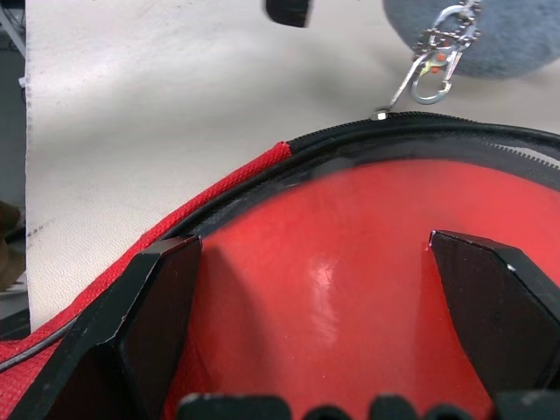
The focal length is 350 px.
measured depth of the surface at x=41, y=207	13 cm
depth of the surface at x=208, y=50	19 cm
the surface at x=131, y=293 camera range	7 cm
